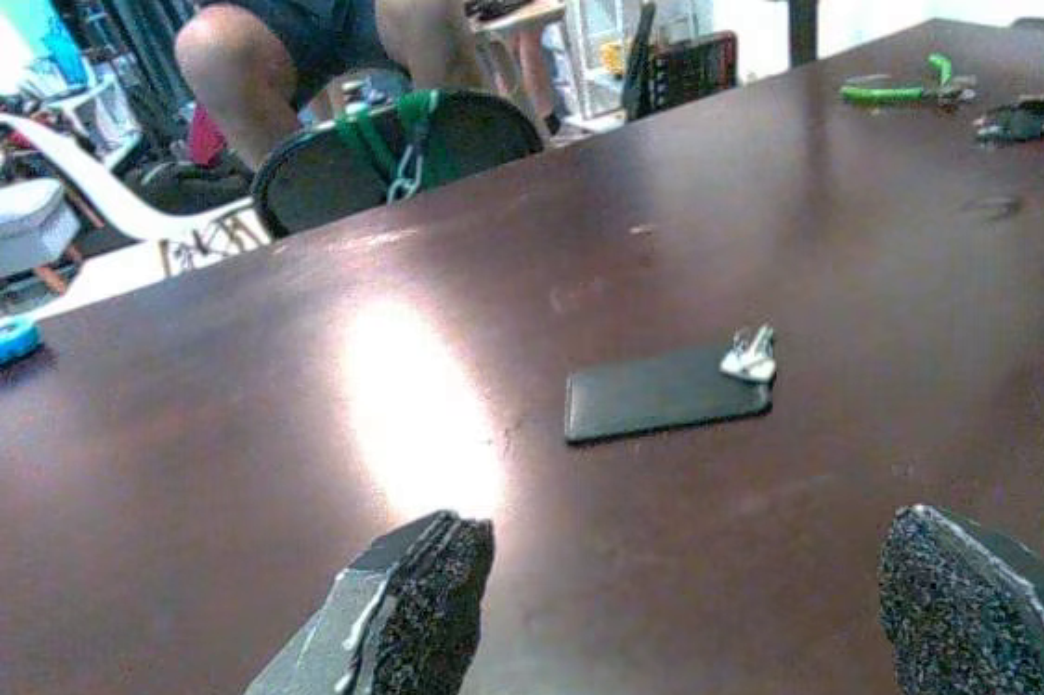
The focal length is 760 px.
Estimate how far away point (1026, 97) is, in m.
0.574
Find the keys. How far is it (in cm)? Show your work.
Position in the image: (751, 354)
Endpoints: (725, 355), (773, 355)
Span in the image = 773 - 725 = 48 px
Actual span ≈ 2.5 cm
Distance = focal length × actual span / span in the image = 760 × 2.5 / 48 = 39.6 cm
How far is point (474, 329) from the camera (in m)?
0.501
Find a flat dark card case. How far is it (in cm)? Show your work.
Position in the image: (664, 393)
Endpoints: (565, 407), (733, 379)
Span in the image = √((733 - 565)² + (407 - 379)²) = 170 px
Actual span ≈ 8.8 cm
Distance = focal length × actual span / span in the image = 760 × 8.8 / 170 = 39.3 cm
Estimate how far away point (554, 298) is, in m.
0.510
